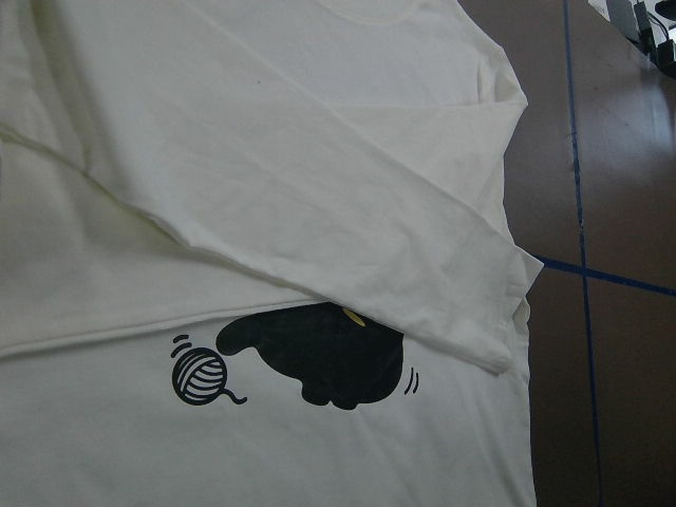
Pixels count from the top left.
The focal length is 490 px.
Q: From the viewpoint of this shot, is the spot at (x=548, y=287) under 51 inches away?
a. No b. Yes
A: b.
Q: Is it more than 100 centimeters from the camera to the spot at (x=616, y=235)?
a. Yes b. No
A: b.
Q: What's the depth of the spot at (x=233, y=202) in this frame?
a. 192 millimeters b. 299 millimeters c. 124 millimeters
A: b.
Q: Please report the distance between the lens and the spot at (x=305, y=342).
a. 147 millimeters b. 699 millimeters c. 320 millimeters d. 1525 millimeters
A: c.
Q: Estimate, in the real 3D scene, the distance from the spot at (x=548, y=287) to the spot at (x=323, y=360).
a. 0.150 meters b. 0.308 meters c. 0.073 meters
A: b.
